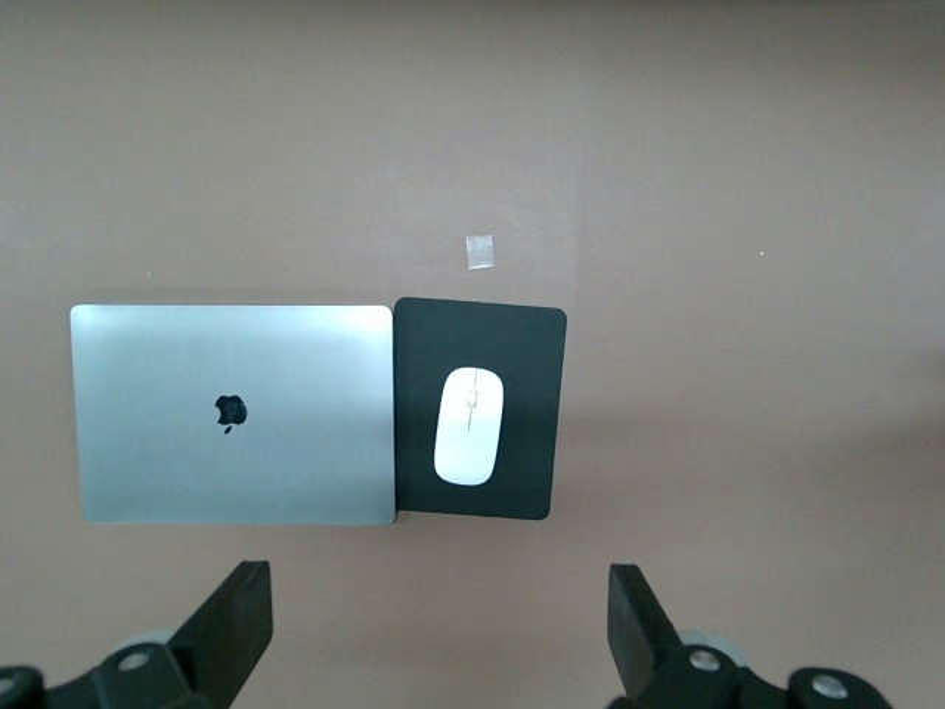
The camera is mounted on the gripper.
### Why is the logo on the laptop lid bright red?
It isn't red; the logo is black.

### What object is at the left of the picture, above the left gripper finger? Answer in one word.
Laptop

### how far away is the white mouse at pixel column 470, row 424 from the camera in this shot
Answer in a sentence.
It's about 52.8 cm away.

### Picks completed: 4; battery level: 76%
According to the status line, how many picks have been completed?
4 picks

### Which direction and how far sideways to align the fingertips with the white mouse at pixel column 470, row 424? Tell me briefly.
Should be 0.3 cm right.

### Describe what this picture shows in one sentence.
A closed silver laptop sits beside a white mouse on a dark mouse pad on a beige surface, with two black gripper fingers at the bottom edge.

